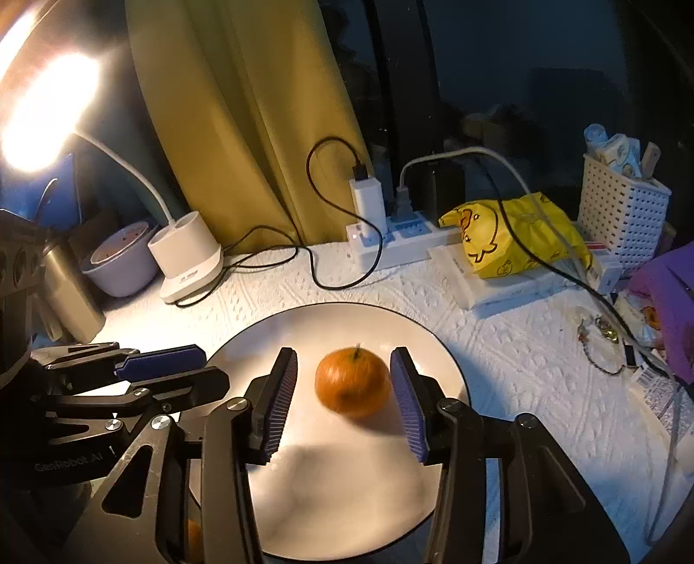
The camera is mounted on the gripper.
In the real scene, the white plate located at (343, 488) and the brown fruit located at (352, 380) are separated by 6.4 centimeters, point to point.
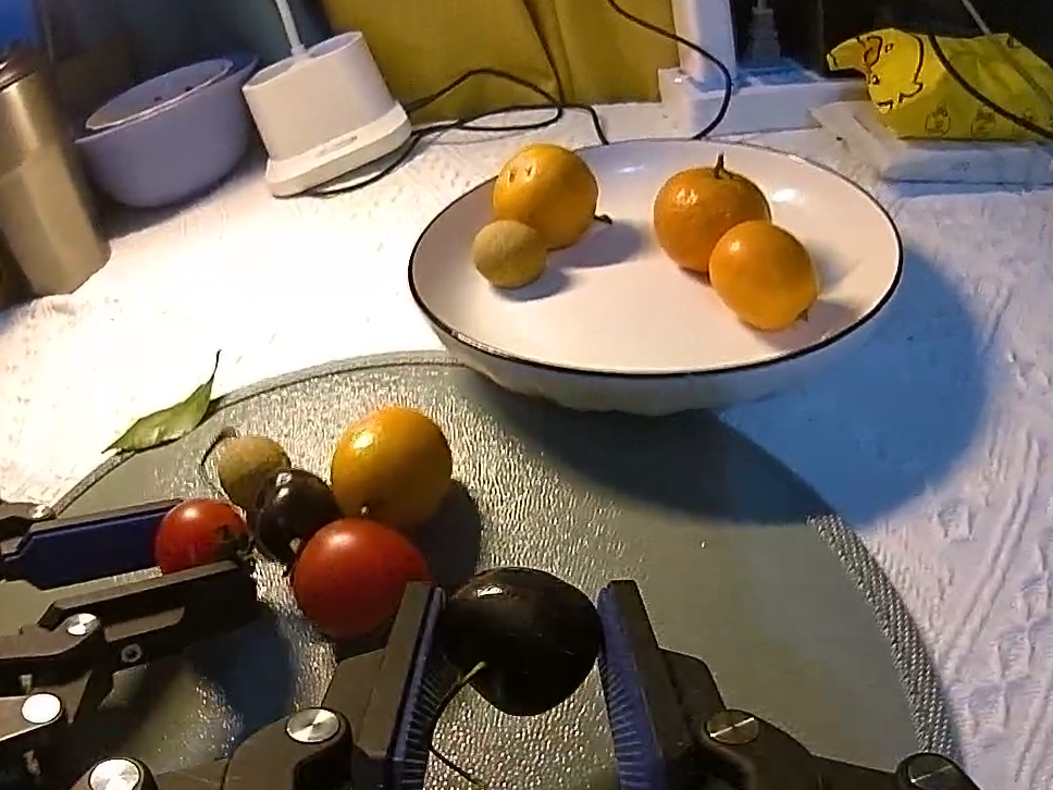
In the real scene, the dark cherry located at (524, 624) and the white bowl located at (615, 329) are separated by 13.8 centimeters, point to point.
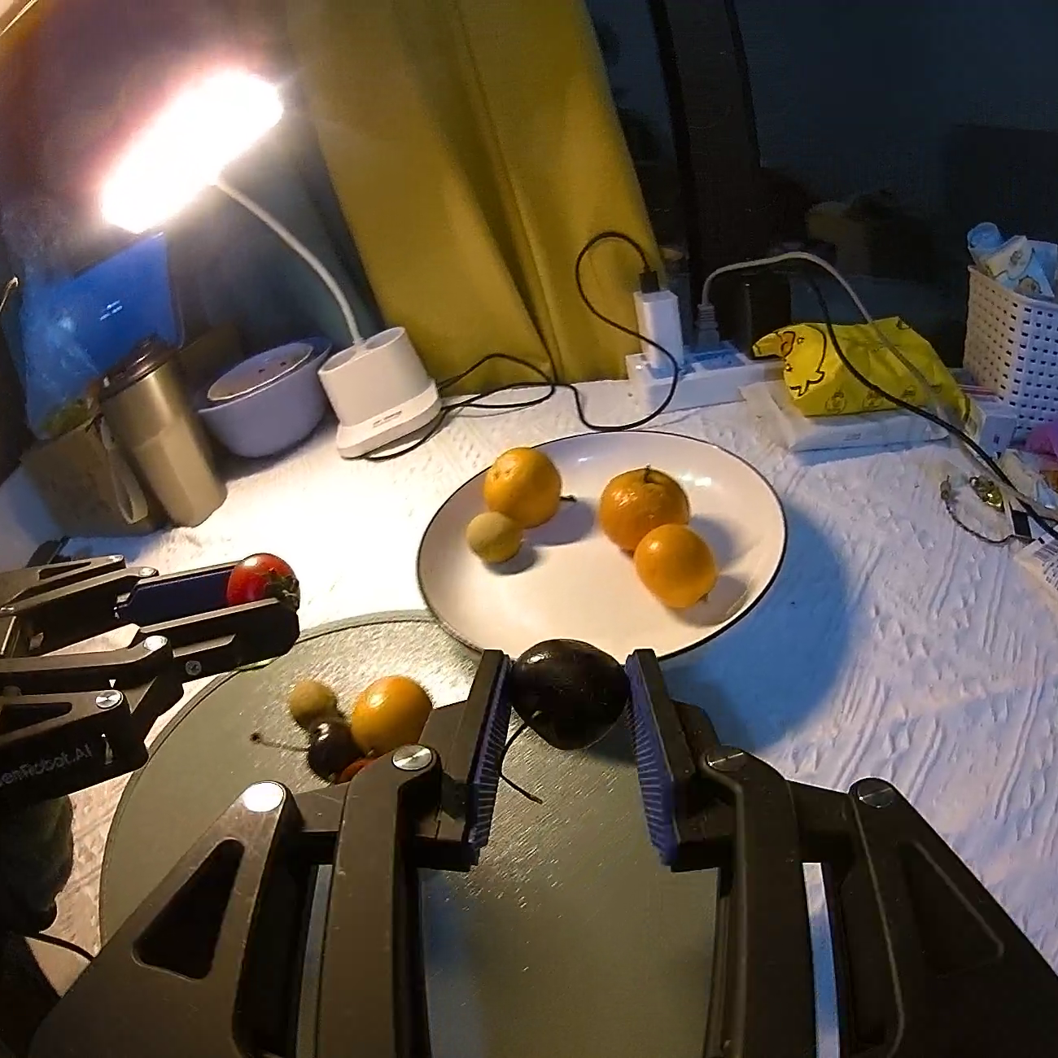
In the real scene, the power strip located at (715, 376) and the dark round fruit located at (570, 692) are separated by 31.5 centimeters, point to point.
